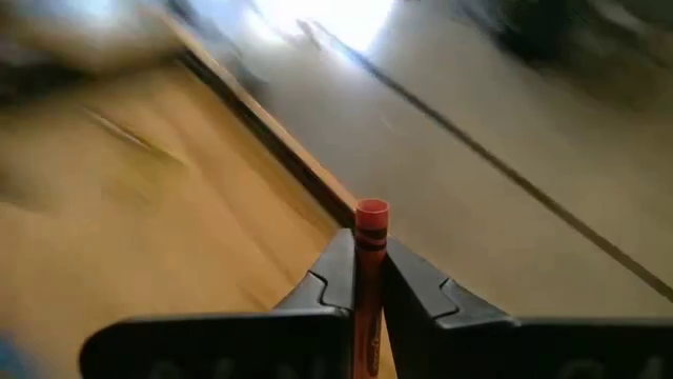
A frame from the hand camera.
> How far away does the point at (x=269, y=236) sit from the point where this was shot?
I'd say 42.3 centimeters.
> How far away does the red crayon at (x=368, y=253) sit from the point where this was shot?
I'd say 9.1 centimeters.
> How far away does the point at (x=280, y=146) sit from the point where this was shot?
I'd say 50.2 centimeters.
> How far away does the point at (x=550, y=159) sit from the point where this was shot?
I'd say 189.4 centimeters.
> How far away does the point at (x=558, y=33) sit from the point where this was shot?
I'd say 239.7 centimeters.
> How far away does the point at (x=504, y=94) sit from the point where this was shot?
I'd say 220.1 centimeters.
